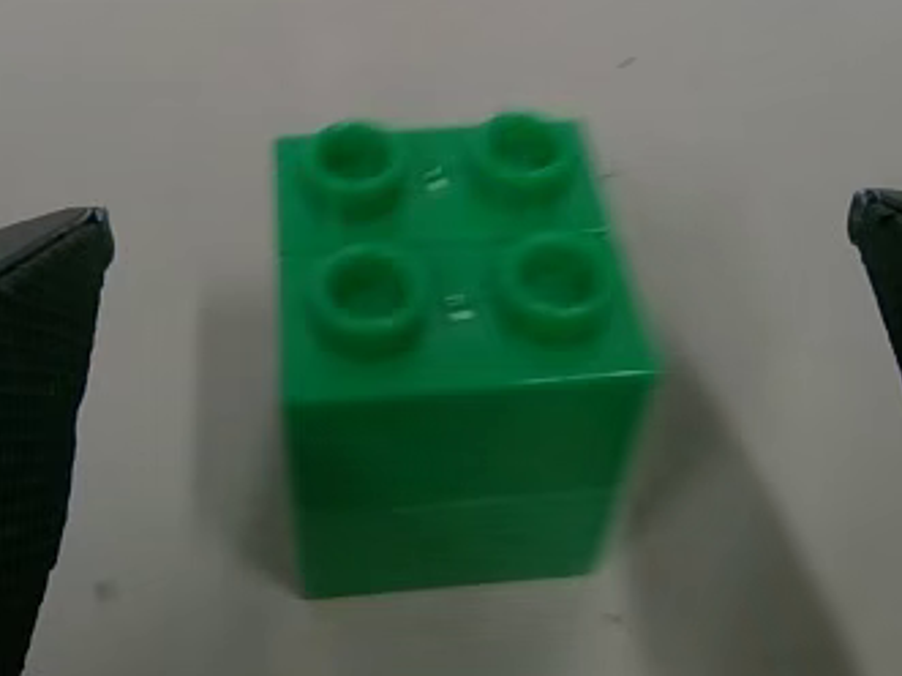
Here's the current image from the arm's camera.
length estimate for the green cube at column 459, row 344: 2 inches
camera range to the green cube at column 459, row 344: 4 inches
